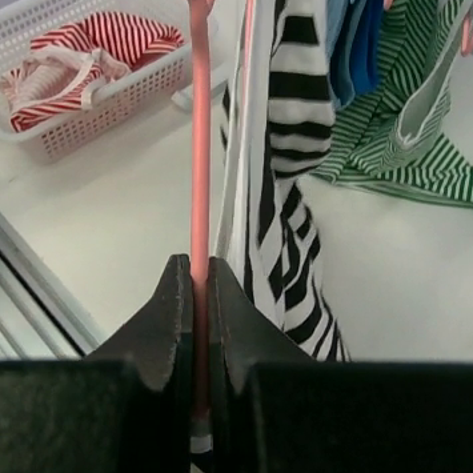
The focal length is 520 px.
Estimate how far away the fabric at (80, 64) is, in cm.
79.7
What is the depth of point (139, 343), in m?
0.083
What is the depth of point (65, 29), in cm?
74.0
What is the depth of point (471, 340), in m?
0.562
